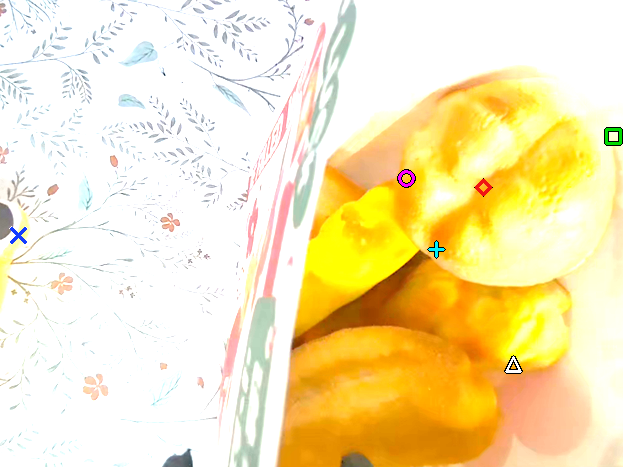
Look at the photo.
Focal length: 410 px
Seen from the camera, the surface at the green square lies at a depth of 159 millimetres.
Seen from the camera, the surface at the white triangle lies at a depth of 183 millimetres.
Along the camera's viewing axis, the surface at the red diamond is 156 millimetres out.
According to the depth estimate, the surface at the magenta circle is 174 millimetres from the camera.
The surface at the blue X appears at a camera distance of 253 millimetres.
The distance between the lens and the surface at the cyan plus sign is 166 millimetres.
